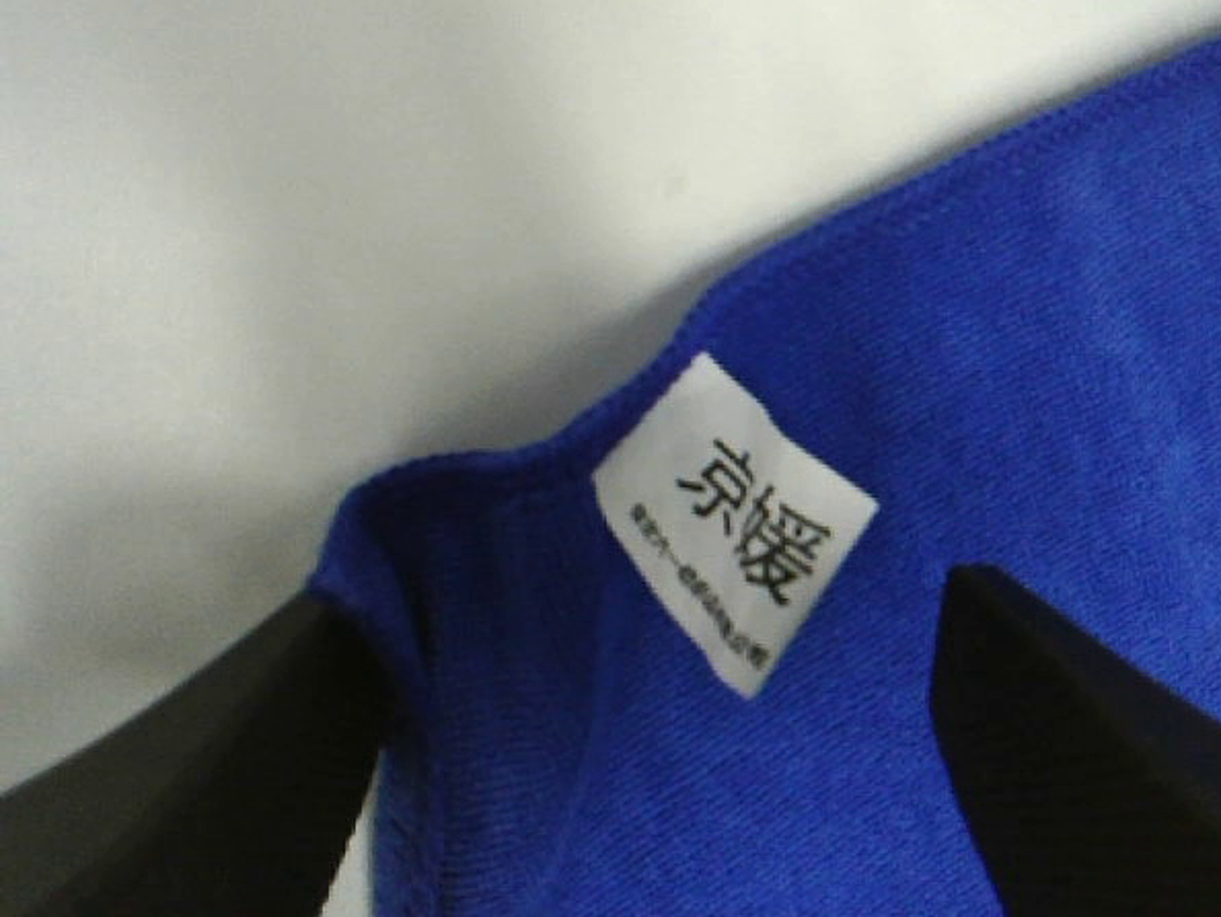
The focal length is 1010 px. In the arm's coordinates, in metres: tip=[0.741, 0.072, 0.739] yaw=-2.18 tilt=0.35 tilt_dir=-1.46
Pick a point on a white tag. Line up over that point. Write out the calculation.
White tag: pixel (732, 521)
Going straight down, the gripper lands at: (633, 618)
Gap right in the picture ≈ 0.012 m
Gap up in the picture ≈ 0.013 m
Picture right, in the arm's axes = (cos(yaw), sin(yaw)) = (cos(-2.18), sin(-2.18)) = (-0.572, -0.820)
Picture up, in the arm's axes = (-sin(yaw), cos(yaw)) = (0.820, -0.572)
Move = gap right × picture right + gap up × picture up = 0.012 × (-0.572, -0.820) + 0.013 × (0.820, -0.572) = (0.004, -0.017) m
Goal = tip + move = (0.741, 0.072) + (0.004, -0.017) = (0.745, 0.055) m
Distance to move = √(0.004² + (-0.017)²) = 0.017 m
Already lined up (within 0.02 m)? 0.017 < 0.02, so yes
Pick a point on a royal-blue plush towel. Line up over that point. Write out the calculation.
Royal-blue plush towel: pixel (1043, 350)
Going straight down, the gripper lands at: (633, 618)
Gap right in the picture ≈ 0.058 m
Gap up in the picture ≈ 0.034 m
Picture right, in the arm's axes = (cos(yaw), sin(yaw)) = (cos(-2.18), sin(-2.18)) = (-0.572, -0.820)
Picture up, in the arm's axes = (-sin(yaw), cos(yaw)) = (0.820, -0.572)
Move = gap right × picture right + gap up × picture up = 0.058 × (-0.572, -0.820) + 0.034 × (0.820, -0.572) = (-0.005, -0.067) m
Goal = tip + move = (0.741, 0.072) + (-0.005, -0.067) = (0.736, 0.005) m
Distance to move = √((-0.005)² + (-0.067)²) = 0.067 m
Already lined up (within 0.02 m)? 0.067 ≥ 0.02, so no
